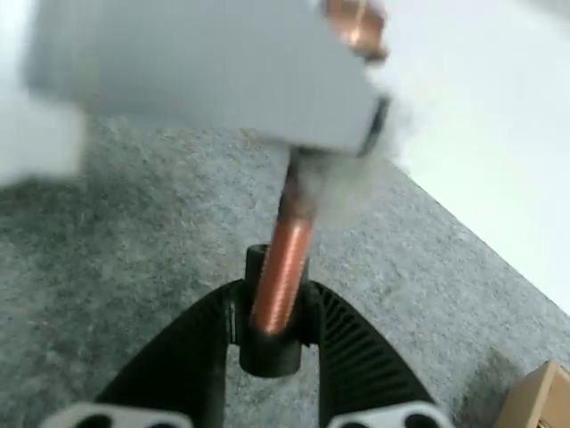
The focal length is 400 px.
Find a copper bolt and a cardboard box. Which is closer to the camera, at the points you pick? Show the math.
Copper bolt: at (278, 287), depth ≈ 11.2 cm
Cardboard box: at (537, 401), depth ≈ 23.1 cm
Depths: 11.2 < 23.1
Closer to the camera: copper bolt
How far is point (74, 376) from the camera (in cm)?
17.3
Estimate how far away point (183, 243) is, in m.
0.250
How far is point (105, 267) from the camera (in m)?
0.215
